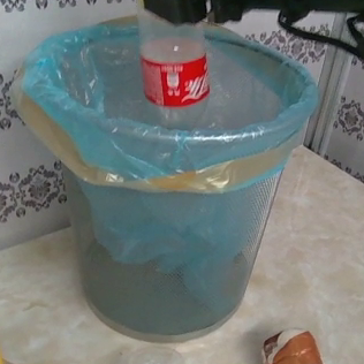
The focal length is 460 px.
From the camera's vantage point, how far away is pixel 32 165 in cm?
59.9

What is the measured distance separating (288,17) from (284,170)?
0.54m

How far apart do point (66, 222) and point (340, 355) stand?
41.7cm

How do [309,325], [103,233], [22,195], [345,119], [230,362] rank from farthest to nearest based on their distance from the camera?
[345,119], [22,195], [309,325], [230,362], [103,233]

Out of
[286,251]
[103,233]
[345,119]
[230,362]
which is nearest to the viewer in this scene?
[103,233]

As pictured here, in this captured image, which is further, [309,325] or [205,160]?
[309,325]

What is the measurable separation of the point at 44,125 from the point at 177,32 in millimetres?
135

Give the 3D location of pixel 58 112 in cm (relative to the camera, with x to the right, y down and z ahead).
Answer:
(-9.7, -5.5, 36.3)

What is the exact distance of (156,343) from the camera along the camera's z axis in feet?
1.69

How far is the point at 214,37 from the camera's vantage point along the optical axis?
1.767ft

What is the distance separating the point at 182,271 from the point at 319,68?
1.877ft

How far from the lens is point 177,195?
0.39 m

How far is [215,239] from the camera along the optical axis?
436 millimetres

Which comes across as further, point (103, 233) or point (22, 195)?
point (22, 195)

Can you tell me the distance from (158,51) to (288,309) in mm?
358

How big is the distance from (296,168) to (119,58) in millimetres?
444

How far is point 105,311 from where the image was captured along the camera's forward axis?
0.52 meters

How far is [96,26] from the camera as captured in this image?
506 millimetres

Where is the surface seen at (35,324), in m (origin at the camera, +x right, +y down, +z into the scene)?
(-0.169, 0.164, 0.524)

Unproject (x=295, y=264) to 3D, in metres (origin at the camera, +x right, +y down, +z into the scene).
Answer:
(0.161, 0.117, 0.633)

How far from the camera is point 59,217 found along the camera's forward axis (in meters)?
0.66

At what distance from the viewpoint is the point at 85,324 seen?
0.53 meters

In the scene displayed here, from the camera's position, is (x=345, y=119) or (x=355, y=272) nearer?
(x=355, y=272)
